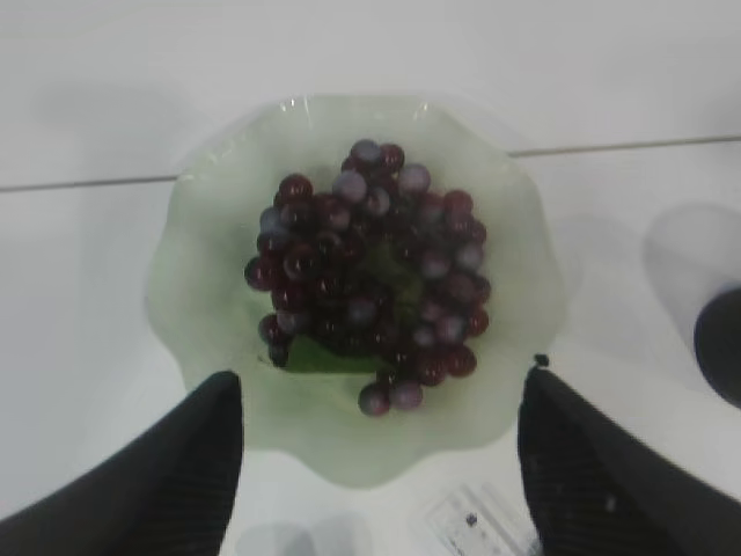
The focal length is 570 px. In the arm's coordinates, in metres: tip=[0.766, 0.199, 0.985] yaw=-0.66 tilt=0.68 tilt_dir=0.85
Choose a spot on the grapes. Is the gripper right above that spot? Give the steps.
Grapes: pixel (371, 272)
Where the gripper would land: (358, 428)
Offset right in the image ≈ 0.005 m
Offset up in the image ≈ 0.082 m
Image right, in the arm's axes = (cos(yaw), sin(yaw)) = (cos(-0.66), sin(-0.66)) = (0.790, -0.613)
Image up, in the arm's axes = (-sin(yaw), cos(yaw)) = (0.613, 0.790)
Move = offset right × image right + offset up × image up = 0.005 × (0.790, -0.613) + 0.082 × (0.613, 0.790) = (0.054, 0.062) m
Target = tip + move = (0.766, 0.199) + (0.054, 0.062) = (0.820, 0.261) m
Distance to move = √(0.054² + 0.062²) = 0.082 m
Lined up (within 0.02 m)? 0.082 ≥ 0.02, so no
